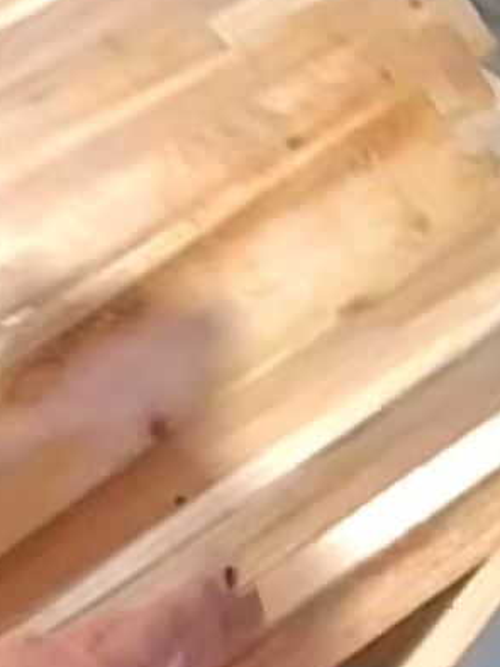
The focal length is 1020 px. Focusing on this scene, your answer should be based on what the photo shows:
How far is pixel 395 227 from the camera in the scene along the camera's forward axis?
0.60 metres

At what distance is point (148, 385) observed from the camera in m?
0.55

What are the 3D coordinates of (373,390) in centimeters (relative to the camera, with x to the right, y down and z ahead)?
(7.2, 3.3, 59.2)

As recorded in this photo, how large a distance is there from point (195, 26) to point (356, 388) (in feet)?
0.87

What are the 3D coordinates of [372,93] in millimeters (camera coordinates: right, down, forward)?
(75, -148, 617)

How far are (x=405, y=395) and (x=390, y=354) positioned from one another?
0.03 meters

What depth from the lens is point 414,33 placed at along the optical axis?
643mm

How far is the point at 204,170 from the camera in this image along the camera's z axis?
1.961 ft

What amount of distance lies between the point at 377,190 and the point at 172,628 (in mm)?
297

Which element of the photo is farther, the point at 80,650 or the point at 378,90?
the point at 378,90

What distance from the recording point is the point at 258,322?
1.840 ft

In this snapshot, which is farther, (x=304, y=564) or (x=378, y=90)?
(x=378, y=90)

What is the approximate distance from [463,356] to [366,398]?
0.06 metres

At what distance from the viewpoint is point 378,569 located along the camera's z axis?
0.42 meters

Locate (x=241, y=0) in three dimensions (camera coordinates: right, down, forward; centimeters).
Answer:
(-0.6, -24.0, 72.5)

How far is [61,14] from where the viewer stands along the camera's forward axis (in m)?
0.68

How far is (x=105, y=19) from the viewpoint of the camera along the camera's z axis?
69.7 cm

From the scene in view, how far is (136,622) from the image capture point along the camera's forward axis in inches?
15.27

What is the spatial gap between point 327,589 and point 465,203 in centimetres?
28.9

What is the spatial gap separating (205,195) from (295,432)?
146 millimetres
